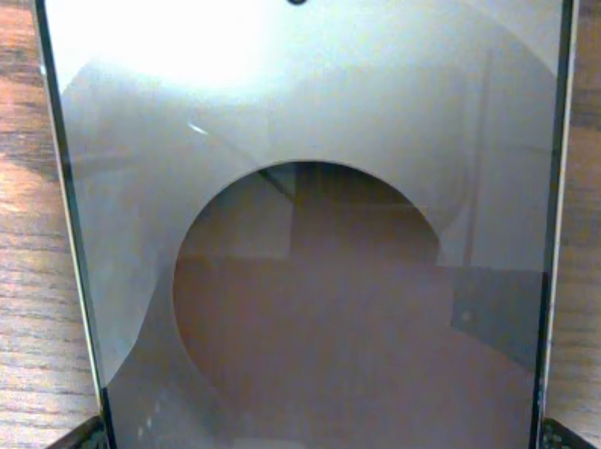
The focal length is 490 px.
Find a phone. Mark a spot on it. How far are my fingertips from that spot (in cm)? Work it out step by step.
Where the fingertips would meet: pixel (331, 447), depth ≈ 9.5 cm
Phone: pixel (309, 142), depth ≈ 7.4 cm
Forward = object depth - fingertip depth = 7.4 - 9.5 = -2.1 cm
Right of the fingertips ≈ -0.3 cm
Down from the fingertips ≈ -5.3 cm
Straight-line distance = √(forward² + right² + down²) = √((-2.1)² + (-0.3)² + (-5.3)²) = 5.7 cm
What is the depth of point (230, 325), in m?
0.082
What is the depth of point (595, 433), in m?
0.096
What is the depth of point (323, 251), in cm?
7.9
